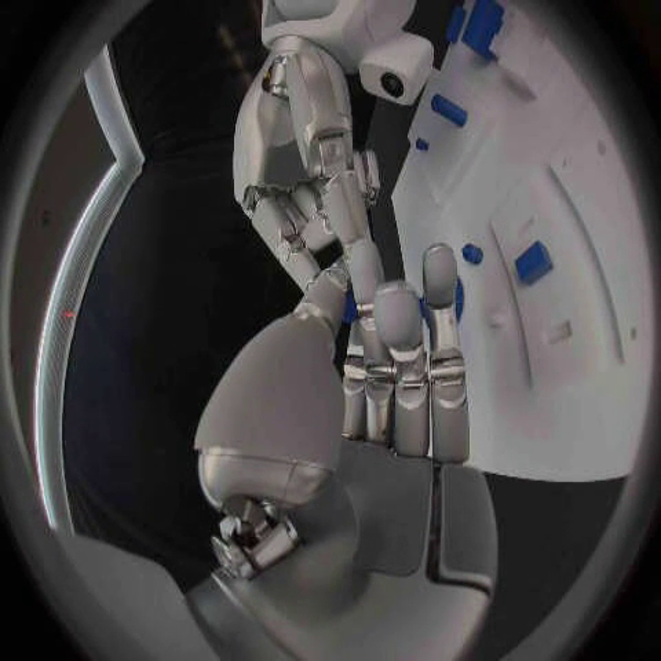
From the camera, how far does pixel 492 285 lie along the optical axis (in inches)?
4.54

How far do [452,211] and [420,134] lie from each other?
12.2 centimetres

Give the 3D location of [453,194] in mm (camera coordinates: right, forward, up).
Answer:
(126, 152, 114)

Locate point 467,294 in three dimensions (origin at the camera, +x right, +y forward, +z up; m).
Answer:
(0.125, 0.146, 0.028)

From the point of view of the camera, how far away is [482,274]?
12.6cm

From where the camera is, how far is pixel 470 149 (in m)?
0.116

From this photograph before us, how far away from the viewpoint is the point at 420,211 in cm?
22.4

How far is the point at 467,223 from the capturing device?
0.139 meters

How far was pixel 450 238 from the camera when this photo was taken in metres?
0.166

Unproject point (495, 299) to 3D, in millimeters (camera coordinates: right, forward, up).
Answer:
(126, 113, 20)

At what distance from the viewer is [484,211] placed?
0.379 feet

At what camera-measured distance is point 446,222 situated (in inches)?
6.69

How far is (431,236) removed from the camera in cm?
20.3

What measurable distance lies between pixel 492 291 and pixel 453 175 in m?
0.110

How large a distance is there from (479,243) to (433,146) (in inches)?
5.14
